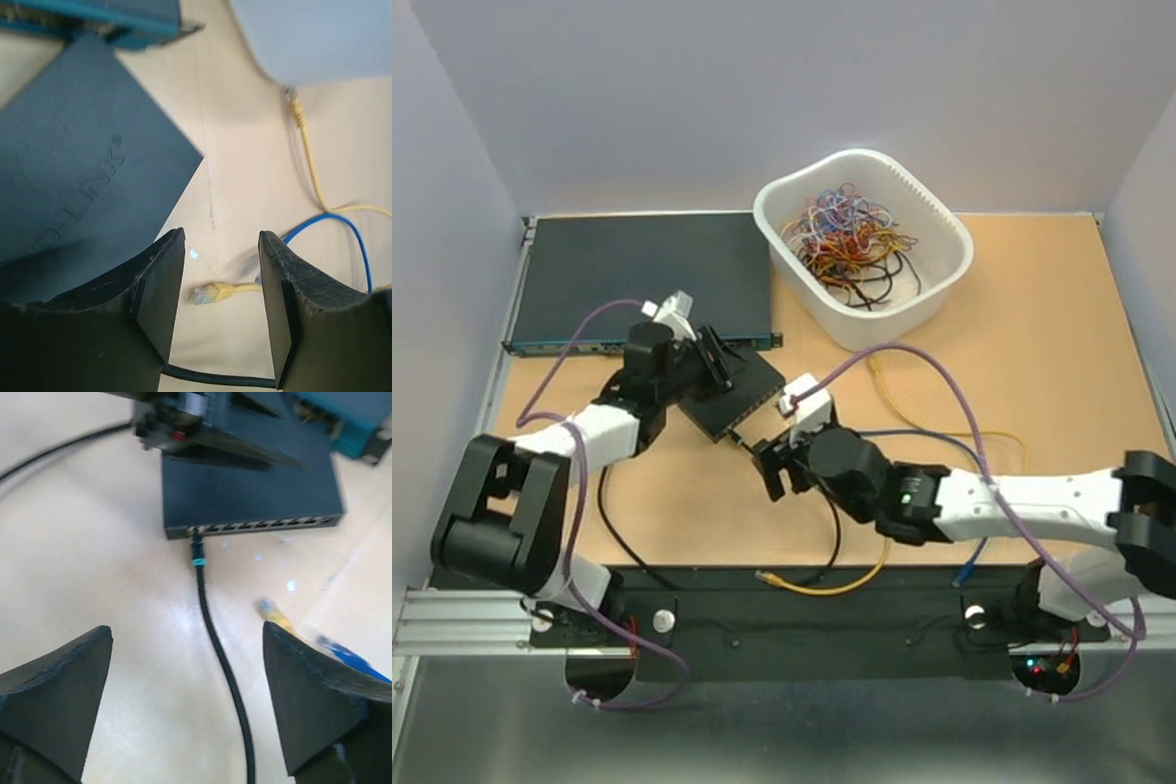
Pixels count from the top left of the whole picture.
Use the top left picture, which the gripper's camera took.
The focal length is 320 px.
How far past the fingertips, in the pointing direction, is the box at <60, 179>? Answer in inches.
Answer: Approx. 0.8 in
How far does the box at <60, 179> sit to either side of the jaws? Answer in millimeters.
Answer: Left: 76 mm
